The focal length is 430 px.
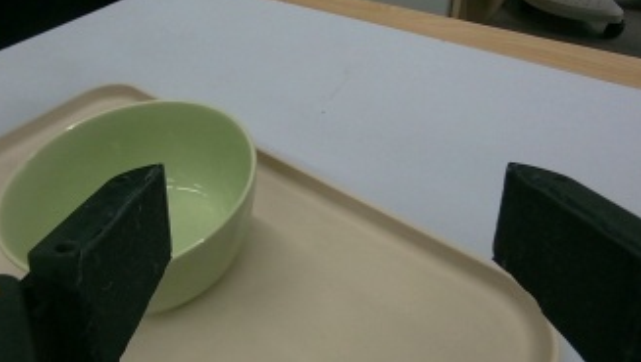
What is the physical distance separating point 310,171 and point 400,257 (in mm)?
87

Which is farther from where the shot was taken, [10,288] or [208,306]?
[208,306]

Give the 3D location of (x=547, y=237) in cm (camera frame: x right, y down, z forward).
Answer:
(4.3, 1.1, 8.5)

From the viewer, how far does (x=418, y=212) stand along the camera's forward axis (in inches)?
10.14

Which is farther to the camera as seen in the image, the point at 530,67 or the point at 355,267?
the point at 530,67

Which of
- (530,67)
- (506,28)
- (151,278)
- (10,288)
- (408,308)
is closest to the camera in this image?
(10,288)

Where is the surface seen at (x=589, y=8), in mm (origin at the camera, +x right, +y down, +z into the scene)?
(947, -611, 1525)

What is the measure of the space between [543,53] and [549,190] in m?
0.392

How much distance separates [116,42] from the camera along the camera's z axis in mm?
447

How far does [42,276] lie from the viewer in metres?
0.061

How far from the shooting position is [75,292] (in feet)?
0.201

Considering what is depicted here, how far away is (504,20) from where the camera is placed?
1.685 metres

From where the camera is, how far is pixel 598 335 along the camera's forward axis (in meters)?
0.074

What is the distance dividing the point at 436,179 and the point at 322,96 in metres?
0.124

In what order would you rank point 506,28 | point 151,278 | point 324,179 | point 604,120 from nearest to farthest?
point 151,278
point 324,179
point 604,120
point 506,28

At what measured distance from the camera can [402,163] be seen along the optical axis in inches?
11.36

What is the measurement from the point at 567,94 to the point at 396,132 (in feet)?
0.466

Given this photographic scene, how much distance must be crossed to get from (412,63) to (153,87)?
23.5 cm

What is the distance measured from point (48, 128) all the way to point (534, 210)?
0.364 meters

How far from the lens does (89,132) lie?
0.229 meters

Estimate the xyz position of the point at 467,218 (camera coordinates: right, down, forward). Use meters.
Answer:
(0.085, 0.021, 0.253)

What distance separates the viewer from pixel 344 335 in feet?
0.669

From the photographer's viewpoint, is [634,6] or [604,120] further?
[634,6]
